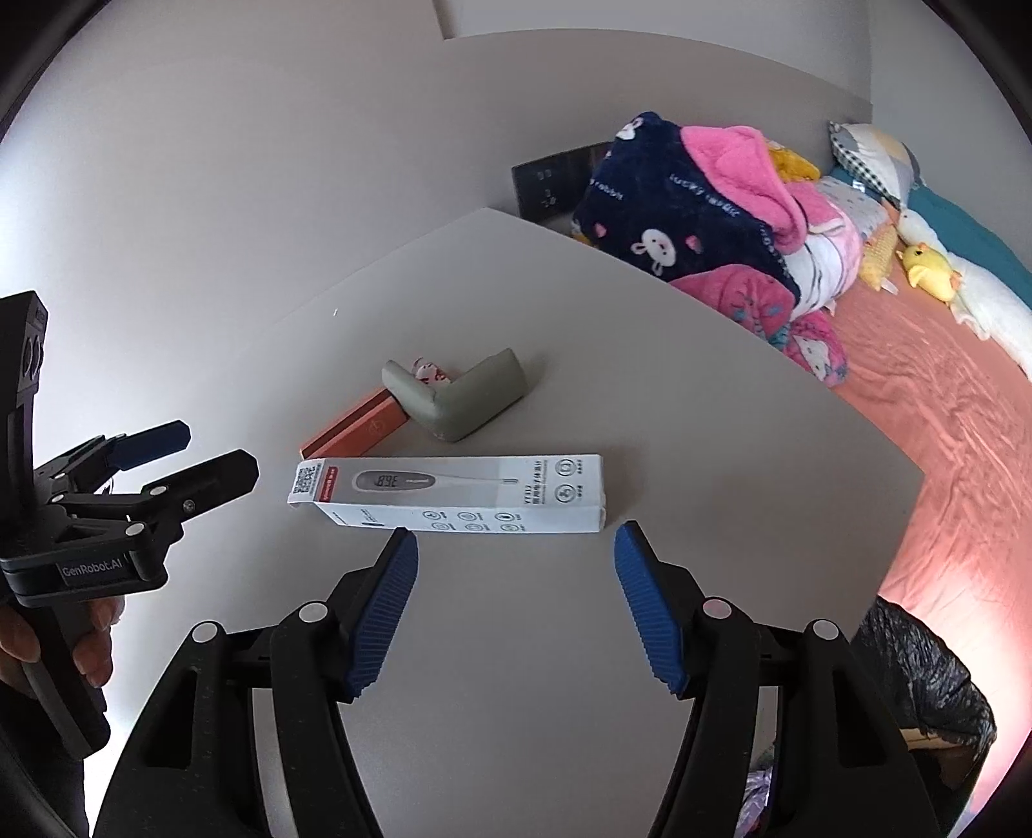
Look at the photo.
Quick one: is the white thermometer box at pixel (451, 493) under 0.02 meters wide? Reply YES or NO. NO.
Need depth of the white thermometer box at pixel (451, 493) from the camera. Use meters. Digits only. 0.171
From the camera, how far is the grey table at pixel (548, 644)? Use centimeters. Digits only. 15.2
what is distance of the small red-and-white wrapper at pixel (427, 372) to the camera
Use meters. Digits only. 0.215
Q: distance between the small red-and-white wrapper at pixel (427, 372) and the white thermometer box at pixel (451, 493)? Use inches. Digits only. 3.0
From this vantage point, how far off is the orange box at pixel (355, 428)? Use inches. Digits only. 8.5
